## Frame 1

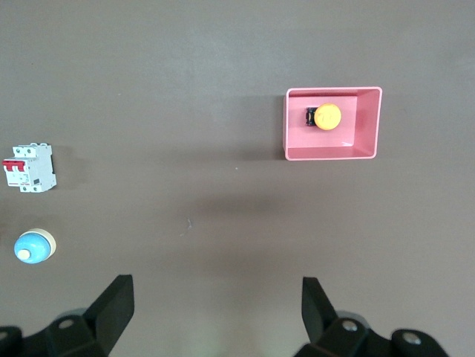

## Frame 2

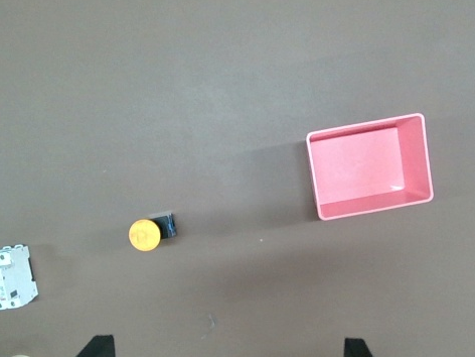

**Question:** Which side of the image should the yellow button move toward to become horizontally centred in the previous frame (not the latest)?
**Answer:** left

